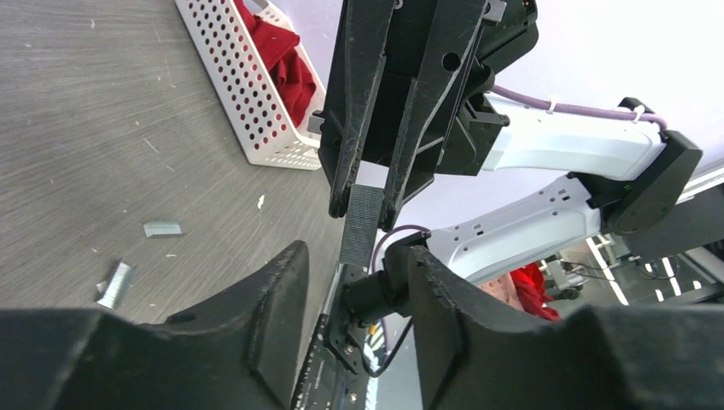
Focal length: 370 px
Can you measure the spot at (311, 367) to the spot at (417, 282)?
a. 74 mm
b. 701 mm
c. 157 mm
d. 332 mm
d.
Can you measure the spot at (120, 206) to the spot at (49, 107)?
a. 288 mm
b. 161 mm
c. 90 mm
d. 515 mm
c.
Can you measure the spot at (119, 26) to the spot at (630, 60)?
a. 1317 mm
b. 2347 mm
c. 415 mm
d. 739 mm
d.
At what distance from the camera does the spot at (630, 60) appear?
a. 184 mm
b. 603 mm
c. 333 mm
b.
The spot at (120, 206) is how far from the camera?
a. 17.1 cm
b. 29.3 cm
b.
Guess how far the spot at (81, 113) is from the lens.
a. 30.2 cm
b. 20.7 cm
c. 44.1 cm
a.
